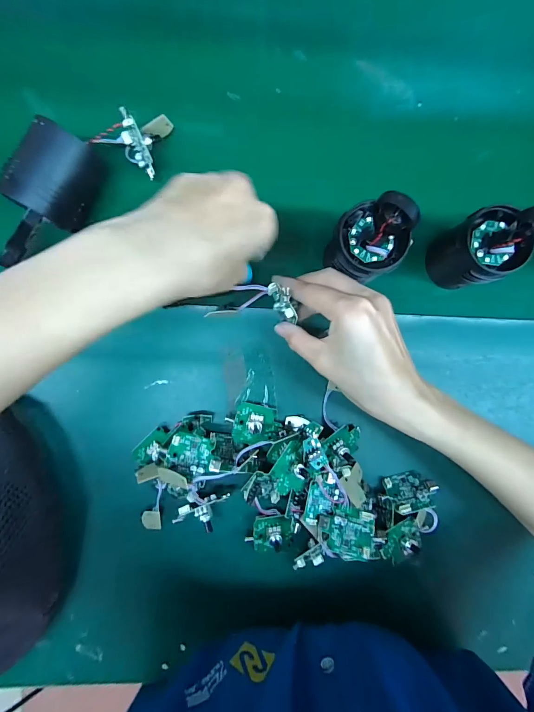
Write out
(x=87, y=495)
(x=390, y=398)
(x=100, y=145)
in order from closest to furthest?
1. (x=390, y=398)
2. (x=100, y=145)
3. (x=87, y=495)

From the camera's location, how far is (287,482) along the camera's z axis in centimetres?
27.3

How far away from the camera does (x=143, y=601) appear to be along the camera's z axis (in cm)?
30.4

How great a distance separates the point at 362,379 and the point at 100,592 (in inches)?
11.96

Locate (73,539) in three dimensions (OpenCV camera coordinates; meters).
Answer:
(-0.170, 0.160, 0.289)

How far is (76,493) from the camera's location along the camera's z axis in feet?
0.973

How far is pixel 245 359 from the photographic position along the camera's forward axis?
11.92 inches

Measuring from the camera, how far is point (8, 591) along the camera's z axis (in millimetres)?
253

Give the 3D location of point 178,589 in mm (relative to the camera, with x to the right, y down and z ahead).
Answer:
(-80, 213, 300)

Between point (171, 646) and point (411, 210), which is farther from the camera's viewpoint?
point (171, 646)

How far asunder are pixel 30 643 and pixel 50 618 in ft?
0.088

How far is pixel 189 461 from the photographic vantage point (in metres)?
0.258

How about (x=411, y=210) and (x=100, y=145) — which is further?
(x=100, y=145)

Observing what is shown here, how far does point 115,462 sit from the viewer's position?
324 millimetres

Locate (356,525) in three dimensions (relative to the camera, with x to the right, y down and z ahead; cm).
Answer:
(7.3, 13.9, 27.0)

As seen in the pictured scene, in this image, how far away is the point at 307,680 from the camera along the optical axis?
0.221 metres

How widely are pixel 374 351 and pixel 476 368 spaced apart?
0.168 m

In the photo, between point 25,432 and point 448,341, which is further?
point 448,341

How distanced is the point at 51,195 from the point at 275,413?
0.822ft

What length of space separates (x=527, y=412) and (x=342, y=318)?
241mm

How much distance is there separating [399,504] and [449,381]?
123 mm

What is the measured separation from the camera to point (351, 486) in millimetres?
287

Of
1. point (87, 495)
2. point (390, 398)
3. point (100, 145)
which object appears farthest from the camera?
point (87, 495)
